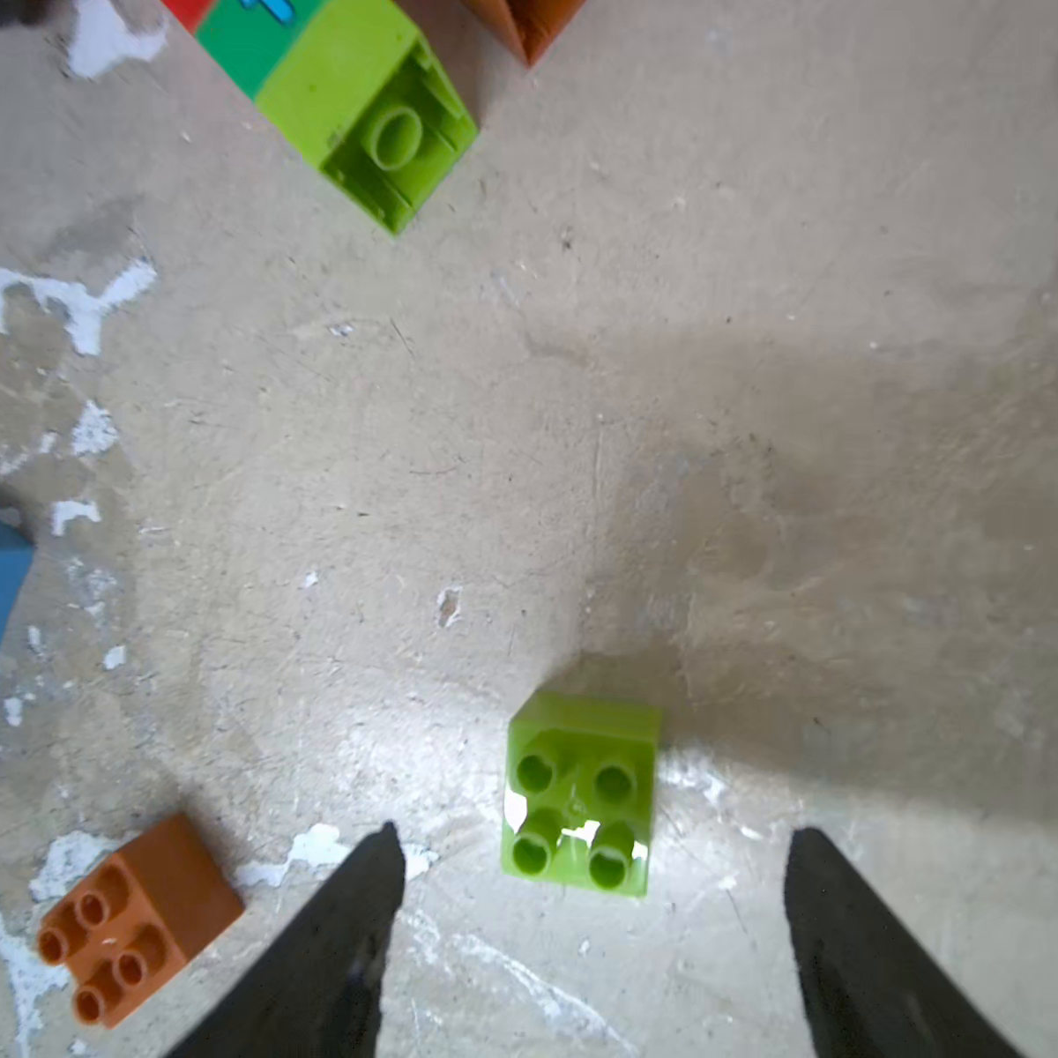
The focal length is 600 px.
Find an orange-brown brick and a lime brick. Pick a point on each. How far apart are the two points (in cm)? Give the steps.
Orange-brown brick: pixel (153, 905), depth ≈ 14.7 cm
Lime brick: pixel (583, 743), depth ≈ 12.3 cm
Difference in the image plane ≈ 11.6 cm
Depth difference = 14.7 − 12.3 = 2.4 cm
Straight-line distance = √(difference in the image plane² + depth difference²) = √(11.6² + 2.4²) = 11.8 cm
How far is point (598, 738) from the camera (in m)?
0.123
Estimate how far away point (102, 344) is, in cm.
16.3
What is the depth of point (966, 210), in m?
0.125
